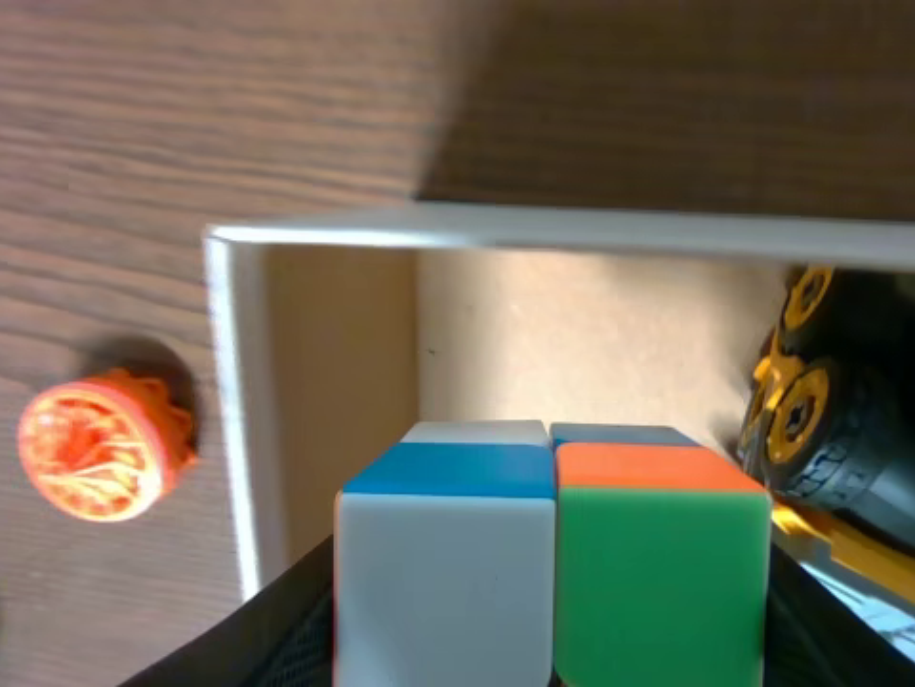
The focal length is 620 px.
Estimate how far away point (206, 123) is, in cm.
20.2
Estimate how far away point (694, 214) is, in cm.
19.0
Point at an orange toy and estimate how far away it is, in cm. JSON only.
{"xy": [105, 455], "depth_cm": 21.0}
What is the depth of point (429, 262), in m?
0.203
